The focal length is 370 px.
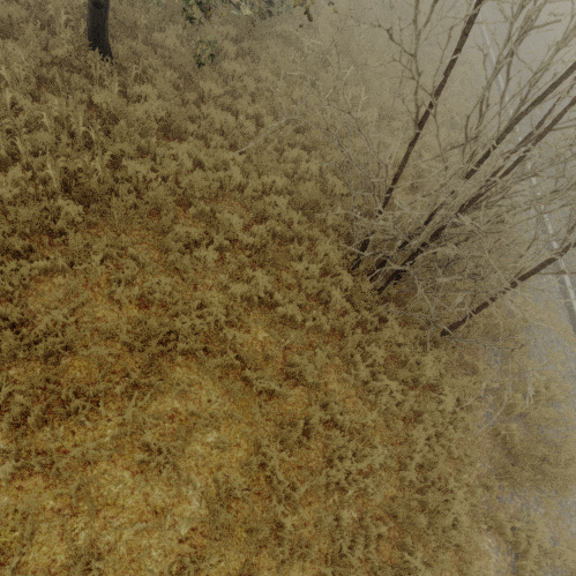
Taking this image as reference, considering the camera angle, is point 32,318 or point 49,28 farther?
point 49,28

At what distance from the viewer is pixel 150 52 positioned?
31.8ft

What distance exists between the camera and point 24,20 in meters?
8.78

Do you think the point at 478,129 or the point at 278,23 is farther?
the point at 278,23

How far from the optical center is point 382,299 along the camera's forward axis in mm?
8145

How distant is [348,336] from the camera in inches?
279

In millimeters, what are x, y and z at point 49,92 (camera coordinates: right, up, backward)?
(-5025, 4046, -7971)

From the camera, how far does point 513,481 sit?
638 centimetres

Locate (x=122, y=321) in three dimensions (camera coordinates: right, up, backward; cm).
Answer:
(-247, -52, -540)

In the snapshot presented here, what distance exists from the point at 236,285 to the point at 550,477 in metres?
6.71

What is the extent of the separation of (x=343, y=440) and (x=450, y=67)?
17.8ft

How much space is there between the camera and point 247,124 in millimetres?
9518

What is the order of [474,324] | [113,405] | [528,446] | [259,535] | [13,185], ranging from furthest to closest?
[474,324]
[528,446]
[13,185]
[113,405]
[259,535]

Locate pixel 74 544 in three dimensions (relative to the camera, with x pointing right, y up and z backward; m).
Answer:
(-2.57, -3.09, -4.10)

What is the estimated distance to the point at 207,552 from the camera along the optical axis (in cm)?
454

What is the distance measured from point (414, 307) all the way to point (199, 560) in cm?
601

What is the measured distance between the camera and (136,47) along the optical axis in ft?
31.9

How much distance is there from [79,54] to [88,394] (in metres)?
7.48

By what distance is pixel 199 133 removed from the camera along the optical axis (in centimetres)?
870

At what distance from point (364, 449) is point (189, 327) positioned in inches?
142

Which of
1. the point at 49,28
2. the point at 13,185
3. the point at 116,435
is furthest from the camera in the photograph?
the point at 49,28

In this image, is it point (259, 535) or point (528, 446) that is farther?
point (528, 446)

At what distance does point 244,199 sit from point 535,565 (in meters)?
8.67
